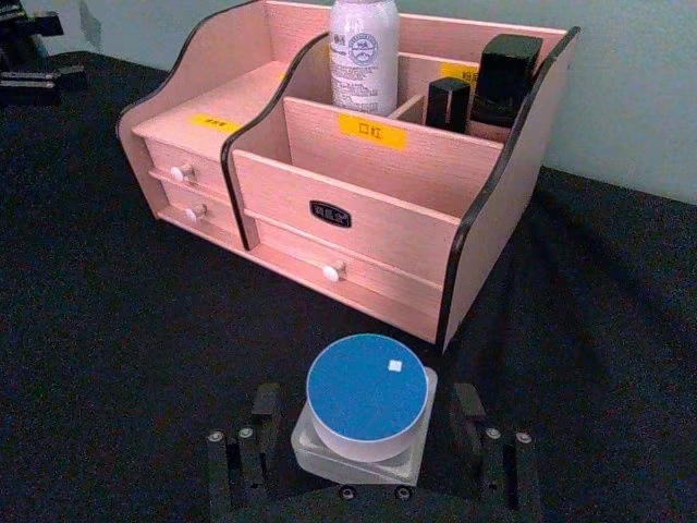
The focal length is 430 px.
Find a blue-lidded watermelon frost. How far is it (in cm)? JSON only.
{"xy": [367, 393], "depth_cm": 17.4}
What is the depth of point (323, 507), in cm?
10.1
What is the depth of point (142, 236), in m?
0.36
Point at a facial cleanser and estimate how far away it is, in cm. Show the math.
Location: (362, 56)
Edge pixels: (330, 58), (398, 58)
Span in pixels = 398 − 330 = 68 px
True span ≈ 4.3 cm
Distance = focal length × true span ÷ span in pixels = 430 × 4.3 ÷ 68 = 27.2 cm
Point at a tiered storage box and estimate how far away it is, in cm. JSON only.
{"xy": [359, 208], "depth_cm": 24.5}
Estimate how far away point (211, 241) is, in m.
0.35
